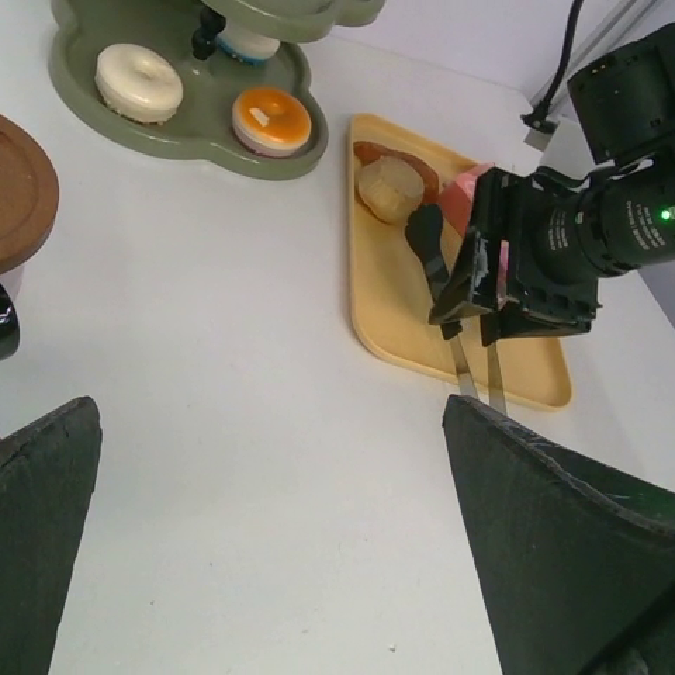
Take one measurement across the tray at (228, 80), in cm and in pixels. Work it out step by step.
Actual size ≈ 25.0 cm
Edge pixels: (52, 52), (321, 110)
Apparent size = √((321 − 52)² + (110 − 52)²) = 275 px
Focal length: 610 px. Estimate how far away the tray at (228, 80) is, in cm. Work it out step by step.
Distance = focal length × actual size / apparent size = 610 × 25.0 / 275 = 55.5 cm
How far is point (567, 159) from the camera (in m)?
0.42
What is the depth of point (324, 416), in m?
0.42
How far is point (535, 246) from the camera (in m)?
0.40
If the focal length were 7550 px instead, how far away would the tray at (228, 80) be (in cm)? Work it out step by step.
Distance = focal length × actual size / apparent size = 7550 × 25.0 / 275 = 686.4 cm
